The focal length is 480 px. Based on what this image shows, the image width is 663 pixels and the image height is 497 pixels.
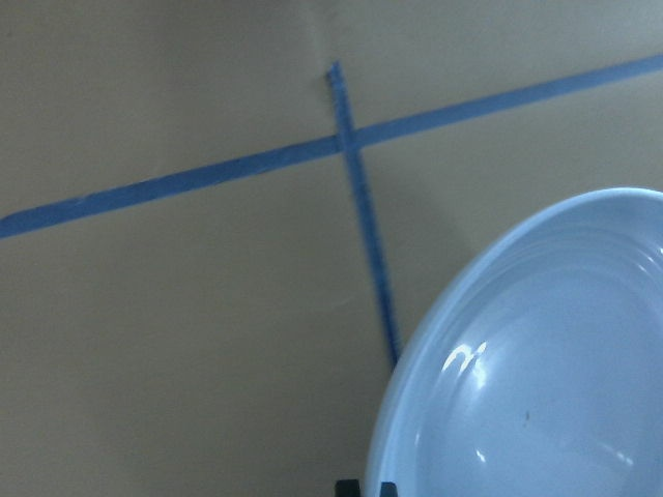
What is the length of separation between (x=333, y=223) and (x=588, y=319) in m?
0.128

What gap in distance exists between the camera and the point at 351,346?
260mm

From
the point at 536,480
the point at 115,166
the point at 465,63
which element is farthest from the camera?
the point at 465,63

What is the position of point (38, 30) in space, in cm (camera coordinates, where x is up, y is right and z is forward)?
(10.0, -13.3, 21.8)

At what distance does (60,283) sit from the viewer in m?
0.222

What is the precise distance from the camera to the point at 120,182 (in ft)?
0.749

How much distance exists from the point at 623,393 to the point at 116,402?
0.758ft

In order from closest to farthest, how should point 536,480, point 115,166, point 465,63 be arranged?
1. point 536,480
2. point 115,166
3. point 465,63

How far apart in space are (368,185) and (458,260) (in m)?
0.068

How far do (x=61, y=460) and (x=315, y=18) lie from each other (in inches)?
9.87

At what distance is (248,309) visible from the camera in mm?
246

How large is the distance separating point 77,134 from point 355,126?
136 millimetres

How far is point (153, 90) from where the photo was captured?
23.2cm

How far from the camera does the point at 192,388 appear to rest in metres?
0.239

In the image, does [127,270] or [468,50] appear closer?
[127,270]

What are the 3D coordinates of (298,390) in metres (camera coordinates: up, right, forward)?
(-0.073, -0.017, 0.253)

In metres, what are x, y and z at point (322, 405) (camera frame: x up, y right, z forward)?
(-0.082, -0.005, 0.256)

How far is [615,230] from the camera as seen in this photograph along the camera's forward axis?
210mm

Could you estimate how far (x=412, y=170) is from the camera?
0.268 metres

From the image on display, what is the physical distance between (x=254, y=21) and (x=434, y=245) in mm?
152

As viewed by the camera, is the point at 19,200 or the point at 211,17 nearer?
the point at 19,200

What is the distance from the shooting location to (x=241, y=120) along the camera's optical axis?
0.796ft

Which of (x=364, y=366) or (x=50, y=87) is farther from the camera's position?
(x=364, y=366)
